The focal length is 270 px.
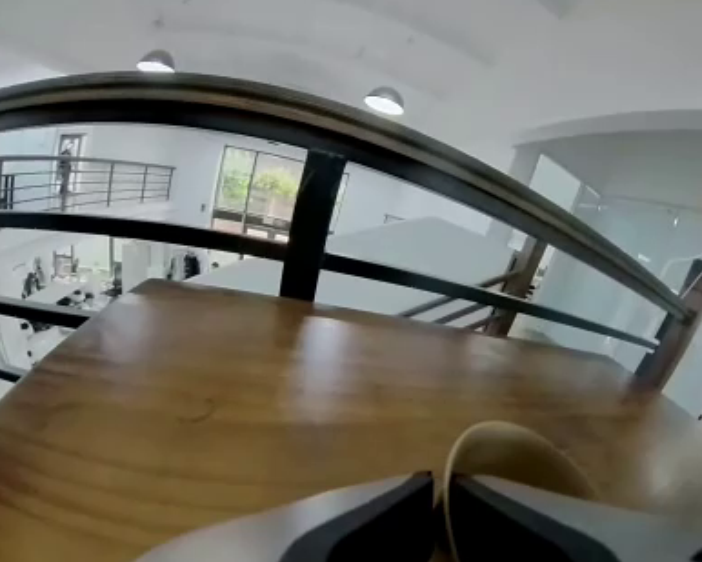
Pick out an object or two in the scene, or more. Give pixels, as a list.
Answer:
- bowl (502,446)

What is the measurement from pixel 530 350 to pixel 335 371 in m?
0.399

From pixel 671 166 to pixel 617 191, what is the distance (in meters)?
0.995

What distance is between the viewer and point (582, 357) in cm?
47.4

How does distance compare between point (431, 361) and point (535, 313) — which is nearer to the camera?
point (431, 361)

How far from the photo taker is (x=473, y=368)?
310 mm

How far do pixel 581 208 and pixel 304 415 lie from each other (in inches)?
186.82

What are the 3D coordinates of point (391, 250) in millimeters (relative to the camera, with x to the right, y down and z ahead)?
(304, -241, 2130)

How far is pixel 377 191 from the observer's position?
701.0 centimetres

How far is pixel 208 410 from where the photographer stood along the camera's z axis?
0.177 metres

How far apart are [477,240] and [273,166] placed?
21.999ft

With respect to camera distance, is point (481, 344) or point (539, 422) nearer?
point (539, 422)

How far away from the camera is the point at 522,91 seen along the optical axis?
2.570 m

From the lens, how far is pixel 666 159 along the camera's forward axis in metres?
1.846

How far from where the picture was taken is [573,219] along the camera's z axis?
47.0 cm

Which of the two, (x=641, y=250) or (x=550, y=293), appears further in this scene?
(x=550, y=293)

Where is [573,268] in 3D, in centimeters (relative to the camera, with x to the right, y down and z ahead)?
(338.4, -36.0, 339.7)

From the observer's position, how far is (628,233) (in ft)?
8.419
